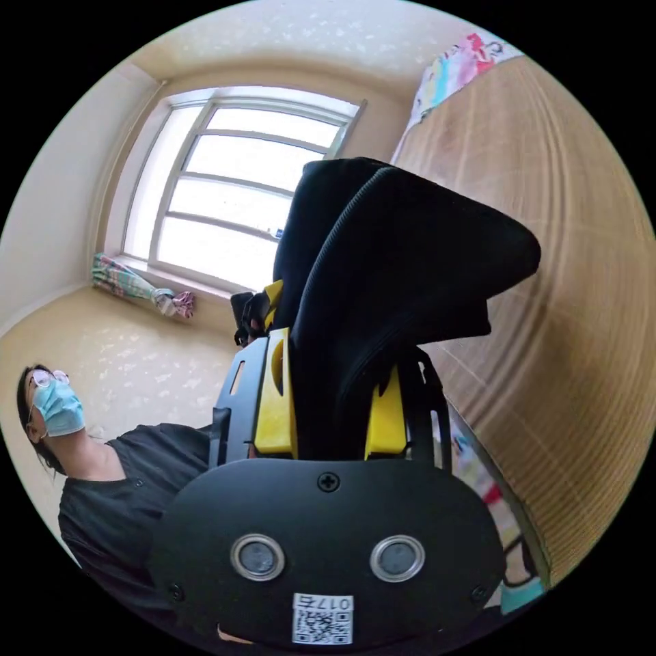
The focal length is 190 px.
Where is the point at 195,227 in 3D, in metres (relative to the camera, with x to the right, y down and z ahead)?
(-1.279, -1.022, 1.375)

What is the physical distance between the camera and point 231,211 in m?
1.349

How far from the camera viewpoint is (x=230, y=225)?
1392 mm

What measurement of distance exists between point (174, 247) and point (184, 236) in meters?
0.177

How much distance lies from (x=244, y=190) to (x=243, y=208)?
0.565 feet

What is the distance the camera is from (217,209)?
4.356ft

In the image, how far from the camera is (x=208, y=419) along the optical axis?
3.005 ft

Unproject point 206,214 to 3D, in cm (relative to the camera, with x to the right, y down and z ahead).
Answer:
(-113.6, -111.3, 133.7)

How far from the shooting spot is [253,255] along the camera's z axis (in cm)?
152.8

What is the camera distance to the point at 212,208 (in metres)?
1.318

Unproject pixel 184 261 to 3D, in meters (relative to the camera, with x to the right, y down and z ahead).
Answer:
(-1.461, -0.737, 1.504)

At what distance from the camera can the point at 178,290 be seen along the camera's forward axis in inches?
55.94

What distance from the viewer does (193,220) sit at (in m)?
1.336

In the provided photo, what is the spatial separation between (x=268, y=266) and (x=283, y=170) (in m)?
0.862

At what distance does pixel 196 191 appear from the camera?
4.021 ft
